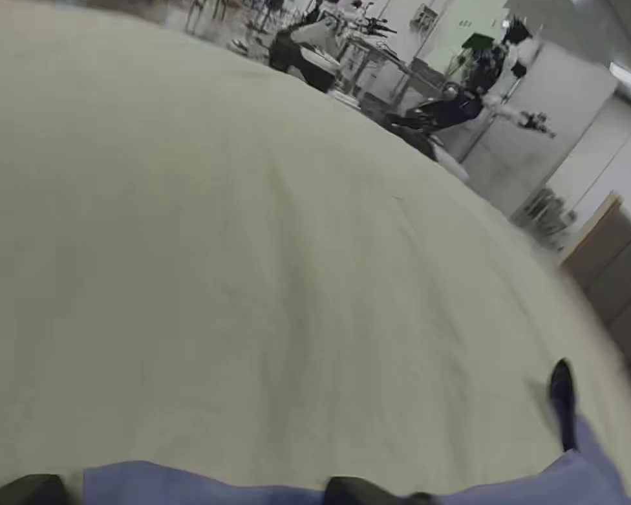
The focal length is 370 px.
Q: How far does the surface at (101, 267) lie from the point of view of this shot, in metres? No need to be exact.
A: From the viewpoint of this photo, the surface at (101, 267) is 0.11 m away.
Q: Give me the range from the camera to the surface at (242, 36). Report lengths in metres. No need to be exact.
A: The z-distance from the camera to the surface at (242, 36) is 3.50 m.
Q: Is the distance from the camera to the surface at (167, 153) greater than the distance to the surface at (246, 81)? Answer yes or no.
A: No
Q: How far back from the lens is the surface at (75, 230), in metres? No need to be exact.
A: The surface at (75, 230) has a depth from the camera of 0.12 m.
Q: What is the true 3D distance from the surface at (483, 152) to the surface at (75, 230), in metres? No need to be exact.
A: distance from the surface at (483, 152) to the surface at (75, 230) is roughly 3.62 m
